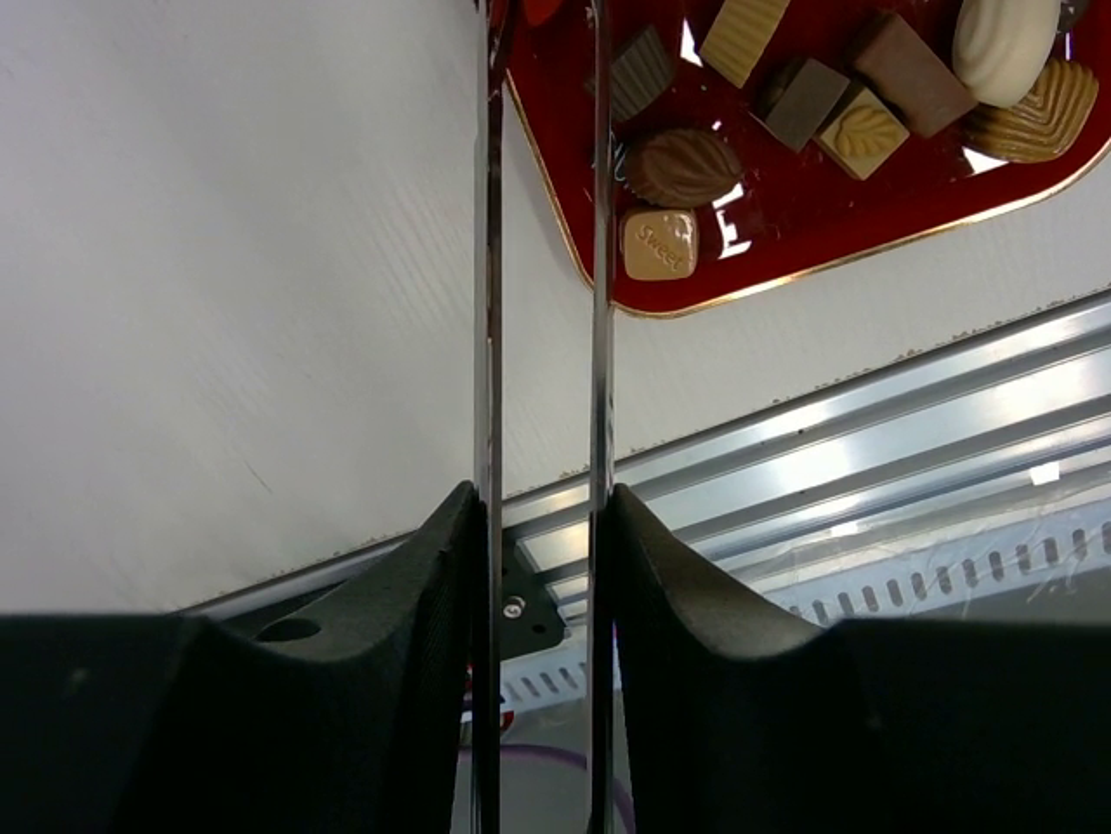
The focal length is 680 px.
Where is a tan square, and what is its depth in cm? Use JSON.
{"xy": [657, 235], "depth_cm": 22.6}
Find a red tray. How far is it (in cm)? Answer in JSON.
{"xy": [804, 218], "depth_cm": 22.6}
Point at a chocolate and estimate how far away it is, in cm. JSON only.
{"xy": [905, 70], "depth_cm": 18.7}
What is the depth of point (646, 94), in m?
0.20
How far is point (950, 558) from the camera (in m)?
0.30
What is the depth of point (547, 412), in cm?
27.9
